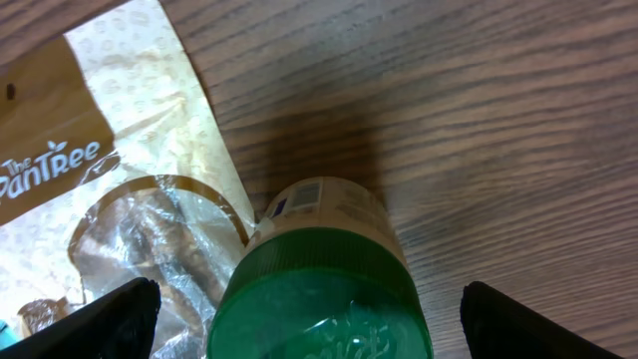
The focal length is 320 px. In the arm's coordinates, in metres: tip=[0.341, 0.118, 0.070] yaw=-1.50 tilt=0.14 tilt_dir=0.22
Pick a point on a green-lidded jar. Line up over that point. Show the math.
Green-lidded jar: pixel (320, 303)
Where the gripper would land: (315, 296)
Offset right in the image: about 0.002 m
Offset up in the image: about 0.008 m, after correcting for the viewing angle (in raw pixels, the point is below the landing spot)
Image right, in the arm's axes = (cos(yaw), sin(yaw)) = (cos(-1.50), sin(-1.50)) = (0.071, -0.997)
Image up, in the arm's axes = (-sin(yaw), cos(yaw)) = (0.997, 0.071)
Move = offset right * image right + offset up * image up = 0.002 * (0.071, -0.997) + 0.008 * (0.997, 0.071) = (0.008, -0.001) m
Target = tip + move = (0.341, 0.118) + (0.008, -0.001) = (0.349, 0.117) m
Length of the move = sqrt(0.008^2 + (-0.001)^2) = 0.008 m
Lined up to begin with (within 0.02 m)? 0.008 < 0.02, so yes
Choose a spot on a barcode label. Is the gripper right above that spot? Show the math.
Barcode label: pixel (306, 193)
Where the gripper would land: (315, 296)
Offset right in the image: about -0.005 m
Offset up in the image: about 0.015 m
Image right, in the arm's axes = (cos(yaw), sin(yaw)) = (cos(-1.50), sin(-1.50)) = (0.071, -0.997)
Image up, in the arm's axes = (-sin(yaw), cos(yaw)) = (0.997, 0.071)
Move = offset right * image right + offset up * image up = -0.005 * (0.071, -0.997) + 0.015 * (0.997, 0.071) = (0.015, 0.006) m
Target = tip + move = (0.341, 0.118) + (0.015, 0.006) = (0.356, 0.124) m
Length of the move = sqrt(0.015^2 + 0.006^2) = 0.016 m
Lined up (within 0.02 m)? 0.016 < 0.02, so yes
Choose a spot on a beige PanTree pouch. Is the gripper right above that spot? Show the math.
Beige PanTree pouch: pixel (125, 204)
Where the gripper would land: (315, 296)
Offset right in the image: about -0.089 m
Offset up in the image: about 0.006 m
Image right, in the arm's axes = (cos(yaw), sin(yaw)) = (cos(-1.50), sin(-1.50)) = (0.071, -0.997)
Image up, in the arm's axes = (-sin(yaw), cos(yaw)) = (0.997, 0.071)
Move = offset right * image right + offset up * image up = -0.089 * (0.071, -0.997) + 0.006 * (0.997, 0.071) = (0.000, 0.089) m
Target = tip + move = (0.341, 0.118) + (0.000, 0.089) = (0.341, 0.207) m
Length of the move = sqrt(0.000^2 + 0.089^2) = 0.089 m
Lined up (within 0.02 m)? 0.089 >= 0.02, so no
